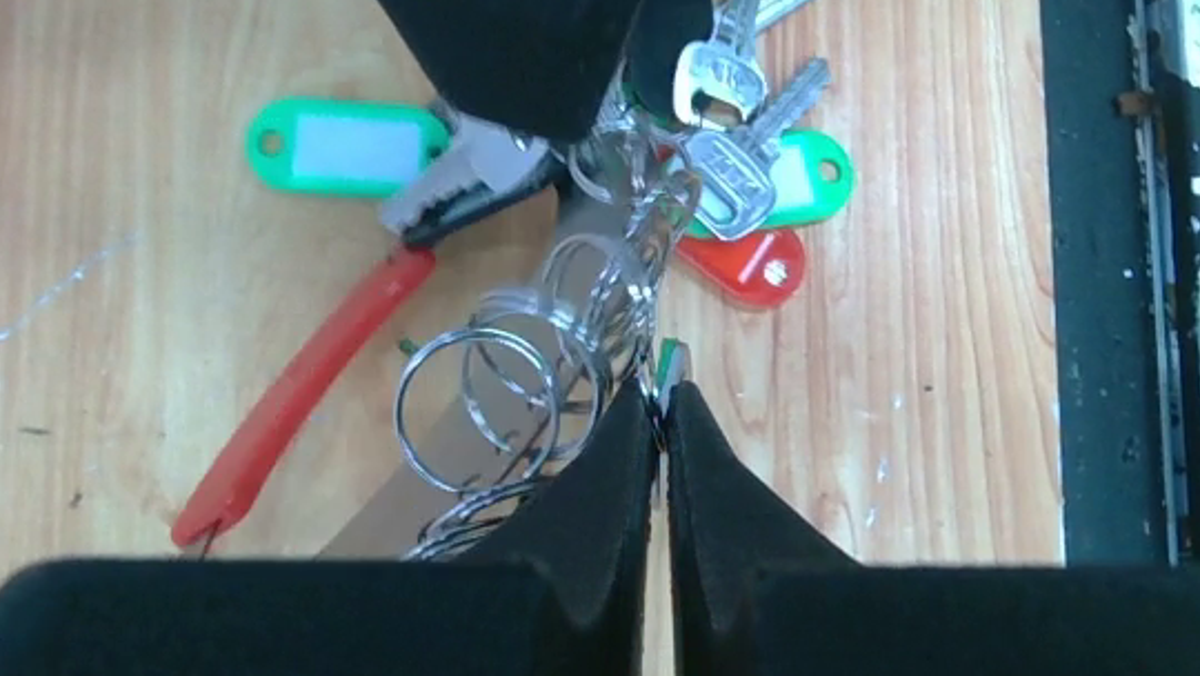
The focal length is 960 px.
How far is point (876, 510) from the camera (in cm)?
22.6
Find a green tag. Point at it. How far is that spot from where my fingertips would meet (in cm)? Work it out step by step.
Where the fingertips would meet: pixel (661, 389), depth ≈ 14.9 cm
Green tag: pixel (332, 147), depth ≈ 22.4 cm
Ahead = object depth - fingertip depth = 22.4 - 14.9 = 7.5 cm
Right of the fingertips ≈ -7.7 cm
Down from the fingertips ≈ -4.7 cm
Total distance = sqrt(ahead^2 + right^2 + down^2) = sqrt(7.5^2 + (-7.7)^2 + (-4.7)^2) = 11.7 cm
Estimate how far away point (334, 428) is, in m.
0.223
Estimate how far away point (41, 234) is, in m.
0.224
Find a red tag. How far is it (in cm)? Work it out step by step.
Position in the image: (756, 265)
Edge pixels: (703, 275), (802, 266)
Size in the image = sqrt((802 - 703)^2 + (275 - 266)^2) = 99 px
Real size ≈ 2.4 cm
Depth = focal length * real size / size in the image = 960 * 2.4 / 99 = 23.3 cm
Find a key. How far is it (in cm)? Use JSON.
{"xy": [716, 72], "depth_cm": 22.4}
